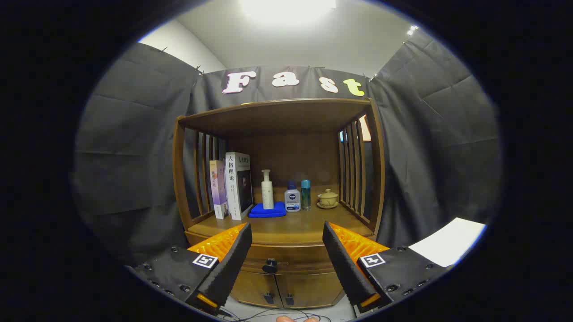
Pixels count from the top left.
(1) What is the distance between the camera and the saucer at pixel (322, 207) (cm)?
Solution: Its depth is about 52.9 centimetres.
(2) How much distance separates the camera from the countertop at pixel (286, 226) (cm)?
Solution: I'd say 39.8 centimetres.
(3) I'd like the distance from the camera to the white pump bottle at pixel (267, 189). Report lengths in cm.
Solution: The depth is 53.2 centimetres.
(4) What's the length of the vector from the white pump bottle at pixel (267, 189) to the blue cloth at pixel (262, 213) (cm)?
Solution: That's roughly 10.3 centimetres.
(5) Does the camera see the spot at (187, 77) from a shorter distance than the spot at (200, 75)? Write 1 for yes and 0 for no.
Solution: 1
